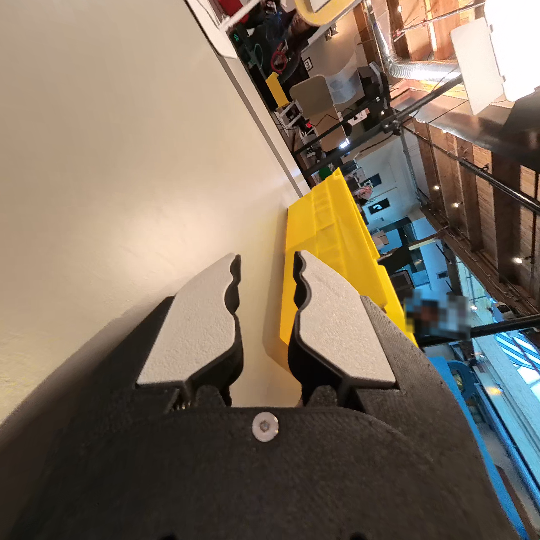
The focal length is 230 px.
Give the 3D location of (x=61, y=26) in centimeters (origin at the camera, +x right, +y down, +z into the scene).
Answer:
(-12.5, -14.6, 13.6)

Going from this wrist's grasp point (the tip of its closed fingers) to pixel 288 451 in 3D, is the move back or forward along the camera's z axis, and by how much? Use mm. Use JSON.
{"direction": "back", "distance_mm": 98}

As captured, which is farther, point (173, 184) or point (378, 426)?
point (173, 184)

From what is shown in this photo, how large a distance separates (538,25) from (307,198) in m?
0.525

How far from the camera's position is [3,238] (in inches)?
3.23

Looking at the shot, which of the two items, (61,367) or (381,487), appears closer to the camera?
(381,487)

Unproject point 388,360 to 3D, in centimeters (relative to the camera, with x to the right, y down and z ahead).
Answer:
(3.6, 2.7, 6.8)

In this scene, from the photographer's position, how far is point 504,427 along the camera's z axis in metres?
4.512

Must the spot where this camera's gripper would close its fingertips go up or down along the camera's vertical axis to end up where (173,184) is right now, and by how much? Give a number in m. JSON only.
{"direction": "up", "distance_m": 0.056}

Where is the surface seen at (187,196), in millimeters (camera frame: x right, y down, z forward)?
(-66, -58, 179)

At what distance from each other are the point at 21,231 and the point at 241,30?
182.3cm

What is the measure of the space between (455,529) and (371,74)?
1904 millimetres

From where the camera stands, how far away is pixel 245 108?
1.345 ft

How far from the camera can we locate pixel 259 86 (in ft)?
4.708

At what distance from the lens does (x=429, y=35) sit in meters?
4.153

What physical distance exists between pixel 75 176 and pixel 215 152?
0.164m

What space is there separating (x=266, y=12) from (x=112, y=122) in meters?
2.277

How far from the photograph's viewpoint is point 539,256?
395.0cm

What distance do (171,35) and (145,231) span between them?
27.9 cm

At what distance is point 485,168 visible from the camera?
4.242 meters

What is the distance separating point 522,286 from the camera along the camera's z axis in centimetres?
495.1

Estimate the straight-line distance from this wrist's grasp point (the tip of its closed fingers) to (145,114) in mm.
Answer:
147

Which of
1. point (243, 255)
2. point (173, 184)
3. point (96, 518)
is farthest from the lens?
point (243, 255)

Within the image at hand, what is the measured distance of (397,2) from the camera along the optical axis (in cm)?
460.8

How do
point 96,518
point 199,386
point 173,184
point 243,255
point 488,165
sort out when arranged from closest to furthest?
point 96,518
point 199,386
point 173,184
point 243,255
point 488,165

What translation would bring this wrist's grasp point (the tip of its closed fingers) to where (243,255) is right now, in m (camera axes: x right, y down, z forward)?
(-0.025, -0.006, 0.075)

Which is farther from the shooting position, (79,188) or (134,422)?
(79,188)
